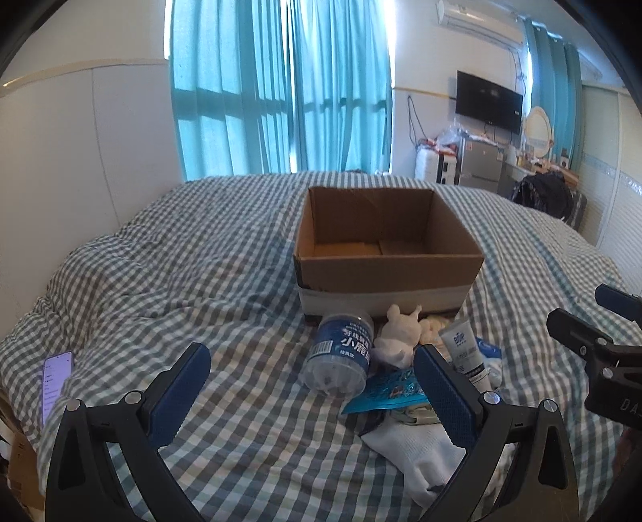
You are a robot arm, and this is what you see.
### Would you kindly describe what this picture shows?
It shows a bedroom where an open box and a small pile of items, including a plush toy, a clear jar and a tube, sit on a checkered bed cover, with black gripper arms in the foreground and teal curtains behind.

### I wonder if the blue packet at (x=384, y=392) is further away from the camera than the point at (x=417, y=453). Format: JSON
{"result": true}

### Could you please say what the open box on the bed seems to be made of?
It seems to be made of cardboard.

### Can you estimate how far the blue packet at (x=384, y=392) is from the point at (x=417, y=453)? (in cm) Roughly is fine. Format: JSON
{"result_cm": 7}

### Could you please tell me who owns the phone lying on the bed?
I'm sorry, but the photo doesn't show who owns the phone.

